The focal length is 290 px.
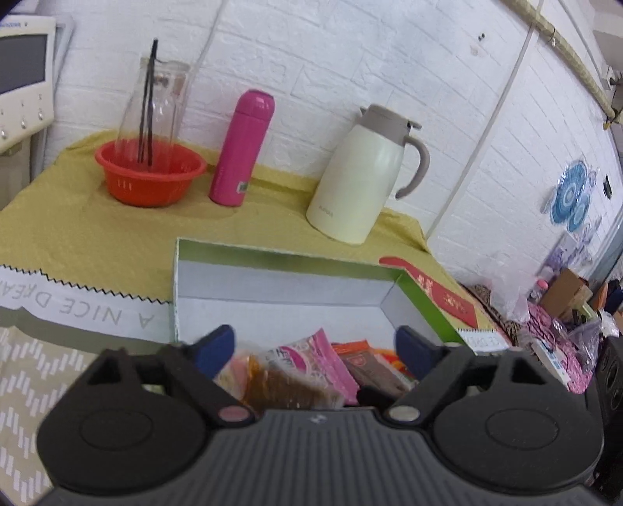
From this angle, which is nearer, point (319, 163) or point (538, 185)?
point (319, 163)

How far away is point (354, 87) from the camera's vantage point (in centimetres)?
48.4

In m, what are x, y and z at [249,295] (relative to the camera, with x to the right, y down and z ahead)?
(-0.073, 0.037, 0.287)

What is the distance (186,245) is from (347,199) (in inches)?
12.99

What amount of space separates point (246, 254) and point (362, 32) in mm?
473

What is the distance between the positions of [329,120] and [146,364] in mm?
533

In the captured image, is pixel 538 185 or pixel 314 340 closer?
pixel 314 340

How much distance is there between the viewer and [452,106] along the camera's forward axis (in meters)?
0.550

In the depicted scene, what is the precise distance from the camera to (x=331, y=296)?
0.339m

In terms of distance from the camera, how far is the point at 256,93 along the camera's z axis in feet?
1.263

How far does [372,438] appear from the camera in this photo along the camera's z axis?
0.168ft

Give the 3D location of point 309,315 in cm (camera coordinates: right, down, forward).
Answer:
(-1.3, 6.4, 32.0)

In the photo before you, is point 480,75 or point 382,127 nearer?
point 382,127

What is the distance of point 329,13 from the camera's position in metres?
0.382

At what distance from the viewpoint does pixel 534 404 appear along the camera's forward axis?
5.2 cm

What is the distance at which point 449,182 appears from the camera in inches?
26.53

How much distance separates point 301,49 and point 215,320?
462 mm

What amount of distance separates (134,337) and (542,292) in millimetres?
1619

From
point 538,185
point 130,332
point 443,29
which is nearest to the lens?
point 130,332

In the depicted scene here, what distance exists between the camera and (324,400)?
17.5 cm

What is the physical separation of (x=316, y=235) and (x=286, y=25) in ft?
1.293

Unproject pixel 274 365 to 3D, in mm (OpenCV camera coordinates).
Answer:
(-33, 75, 192)

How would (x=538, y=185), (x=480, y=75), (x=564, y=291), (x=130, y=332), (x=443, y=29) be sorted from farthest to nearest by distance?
(x=564, y=291) → (x=538, y=185) → (x=480, y=75) → (x=443, y=29) → (x=130, y=332)
